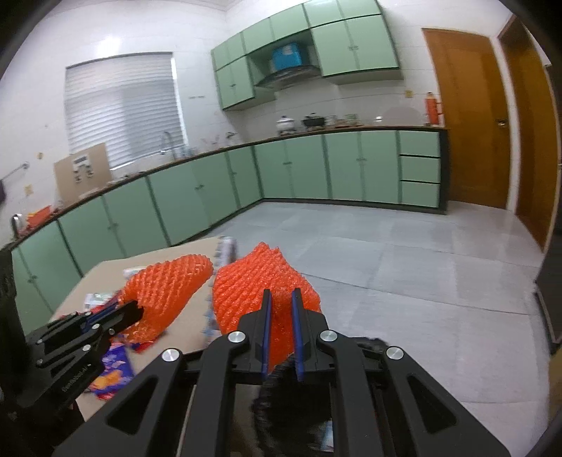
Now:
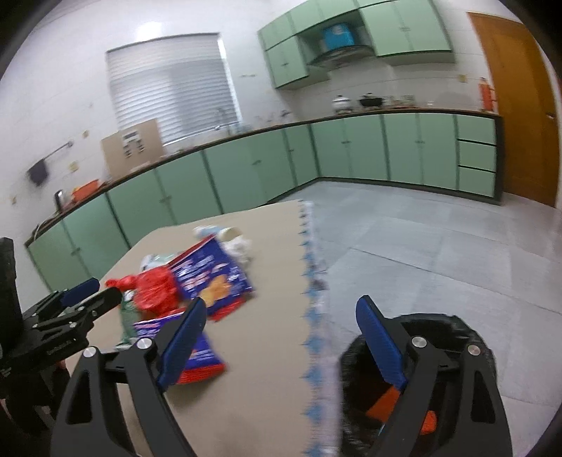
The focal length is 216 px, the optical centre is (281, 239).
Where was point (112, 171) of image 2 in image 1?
[63, 197]
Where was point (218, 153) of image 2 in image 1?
[162, 178]
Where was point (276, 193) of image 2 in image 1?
[220, 216]
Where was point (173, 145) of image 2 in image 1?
[121, 169]
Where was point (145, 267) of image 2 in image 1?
[88, 305]
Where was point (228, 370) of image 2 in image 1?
hidden
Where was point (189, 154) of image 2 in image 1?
[134, 180]
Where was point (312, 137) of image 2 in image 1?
[255, 159]
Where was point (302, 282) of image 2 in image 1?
[203, 322]
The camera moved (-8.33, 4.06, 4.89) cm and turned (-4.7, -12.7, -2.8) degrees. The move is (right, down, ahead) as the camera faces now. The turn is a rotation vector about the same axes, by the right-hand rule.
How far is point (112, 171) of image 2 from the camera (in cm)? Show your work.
In image 1: (63, 197)
Lens distortion: too large to triangulate
Depth ≈ 135.3 cm
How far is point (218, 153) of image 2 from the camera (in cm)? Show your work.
In image 1: (162, 178)
Lens distortion: too large to triangulate
Depth ≈ 175.3 cm
